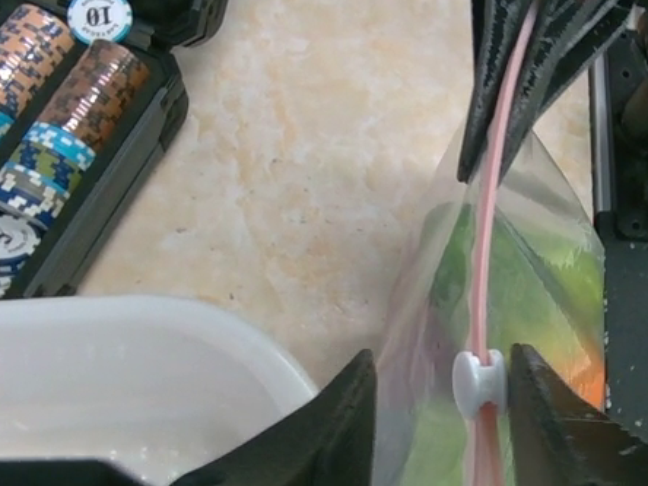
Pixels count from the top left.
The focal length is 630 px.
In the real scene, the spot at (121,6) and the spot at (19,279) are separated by 0.189 m, point to point.
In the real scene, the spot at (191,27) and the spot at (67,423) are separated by 0.265 m, point to point.
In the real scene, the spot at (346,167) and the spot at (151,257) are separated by 0.151 m, point to point.
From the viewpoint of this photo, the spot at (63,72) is 0.445 m away.
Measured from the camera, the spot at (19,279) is 0.398 m away.
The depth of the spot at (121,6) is 0.453 m.
